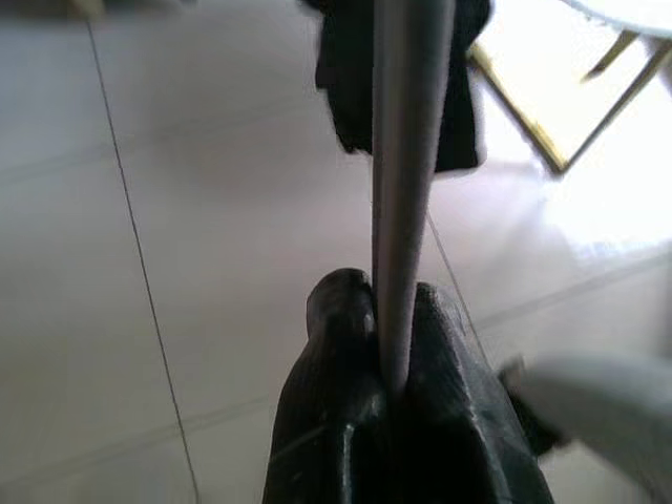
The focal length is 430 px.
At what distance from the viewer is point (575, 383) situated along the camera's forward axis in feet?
1.195

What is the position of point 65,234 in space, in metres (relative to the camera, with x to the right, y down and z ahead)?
(-0.520, -0.036, 0.831)

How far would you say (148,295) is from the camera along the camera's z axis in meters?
0.817

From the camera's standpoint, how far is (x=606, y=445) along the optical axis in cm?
33.4

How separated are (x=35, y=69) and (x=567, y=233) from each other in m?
1.164

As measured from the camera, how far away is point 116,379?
0.795 m

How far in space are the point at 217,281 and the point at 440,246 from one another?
1.448 ft

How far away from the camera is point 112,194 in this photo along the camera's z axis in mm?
849

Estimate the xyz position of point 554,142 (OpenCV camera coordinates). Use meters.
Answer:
(0.488, -0.244, 0.928)

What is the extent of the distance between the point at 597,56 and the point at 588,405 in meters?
0.972

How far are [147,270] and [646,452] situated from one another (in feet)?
2.595

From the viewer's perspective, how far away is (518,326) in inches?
32.66

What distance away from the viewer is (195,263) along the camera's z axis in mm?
831

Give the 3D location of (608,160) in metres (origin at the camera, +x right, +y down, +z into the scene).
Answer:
(0.614, -0.207, 0.937)

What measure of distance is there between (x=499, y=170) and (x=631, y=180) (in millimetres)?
310

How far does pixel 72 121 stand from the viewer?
87.2 cm

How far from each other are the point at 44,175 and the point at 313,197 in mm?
535

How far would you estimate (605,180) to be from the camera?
3.028 ft
